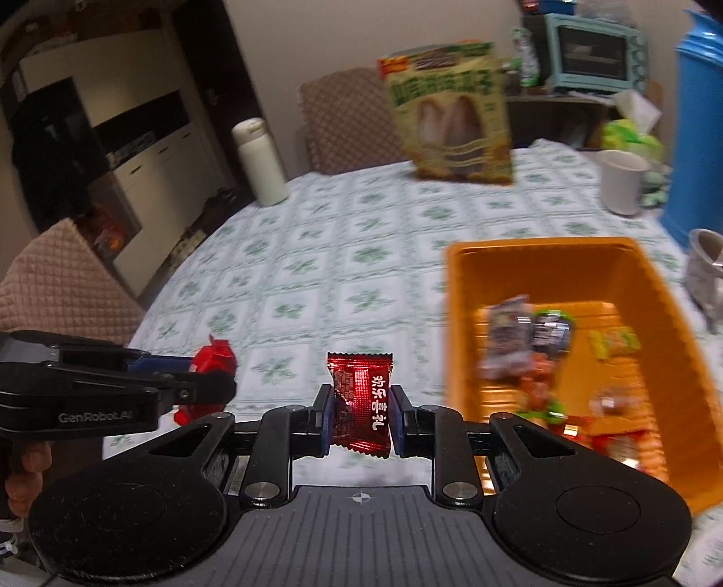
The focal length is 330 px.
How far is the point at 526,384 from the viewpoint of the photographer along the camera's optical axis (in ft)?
0.81

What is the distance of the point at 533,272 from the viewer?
0.30 meters

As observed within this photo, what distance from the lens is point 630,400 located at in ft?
0.69

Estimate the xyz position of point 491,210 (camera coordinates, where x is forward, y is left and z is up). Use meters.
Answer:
(0.465, -0.196, 0.154)

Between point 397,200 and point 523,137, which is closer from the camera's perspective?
point 397,200

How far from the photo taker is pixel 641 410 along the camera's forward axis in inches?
8.06

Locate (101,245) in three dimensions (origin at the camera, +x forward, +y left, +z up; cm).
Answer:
(173.1, 172.1, 44.5)

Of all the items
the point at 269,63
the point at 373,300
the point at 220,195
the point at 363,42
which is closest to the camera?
the point at 373,300

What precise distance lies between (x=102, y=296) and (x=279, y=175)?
2.265 ft

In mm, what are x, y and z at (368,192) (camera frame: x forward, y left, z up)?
(594, -15, 222)

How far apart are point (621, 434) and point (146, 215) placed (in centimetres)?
261.5

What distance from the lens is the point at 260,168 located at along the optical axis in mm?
613

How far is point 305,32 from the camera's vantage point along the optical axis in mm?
997

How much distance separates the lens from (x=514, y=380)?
267 millimetres

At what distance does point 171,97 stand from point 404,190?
9.471 feet

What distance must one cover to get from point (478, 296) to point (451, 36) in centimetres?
126.2

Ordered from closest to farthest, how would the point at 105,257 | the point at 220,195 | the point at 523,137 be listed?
the point at 523,137
the point at 105,257
the point at 220,195

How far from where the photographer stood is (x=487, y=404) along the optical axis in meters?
0.26

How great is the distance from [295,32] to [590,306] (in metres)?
1.42

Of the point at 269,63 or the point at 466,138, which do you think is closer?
the point at 466,138

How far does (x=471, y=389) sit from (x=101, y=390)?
0.734 feet

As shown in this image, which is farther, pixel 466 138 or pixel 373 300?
pixel 466 138

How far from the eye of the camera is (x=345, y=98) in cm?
105.9
